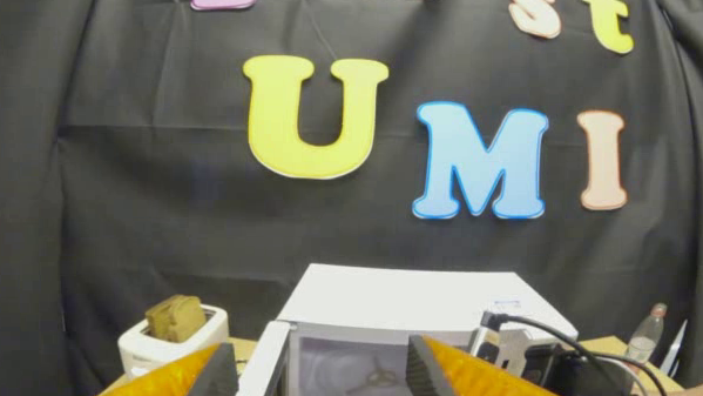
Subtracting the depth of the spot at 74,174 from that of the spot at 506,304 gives -20.1 cm.
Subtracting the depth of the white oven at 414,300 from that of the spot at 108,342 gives 22.5 cm.
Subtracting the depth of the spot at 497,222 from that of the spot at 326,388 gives -29.8 cm.
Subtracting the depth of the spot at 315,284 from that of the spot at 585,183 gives 29.5 cm.
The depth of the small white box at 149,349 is 46.9 cm.
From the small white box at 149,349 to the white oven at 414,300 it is 42.6 cm.
